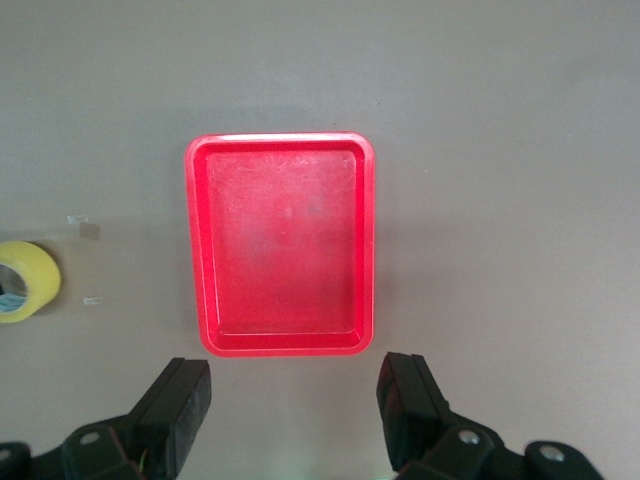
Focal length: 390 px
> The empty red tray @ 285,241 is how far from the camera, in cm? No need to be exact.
about 59 cm
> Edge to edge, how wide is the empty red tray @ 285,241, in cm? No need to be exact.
about 27 cm
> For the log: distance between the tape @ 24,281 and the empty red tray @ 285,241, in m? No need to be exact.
about 0.37 m
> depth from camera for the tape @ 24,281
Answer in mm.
about 539 mm
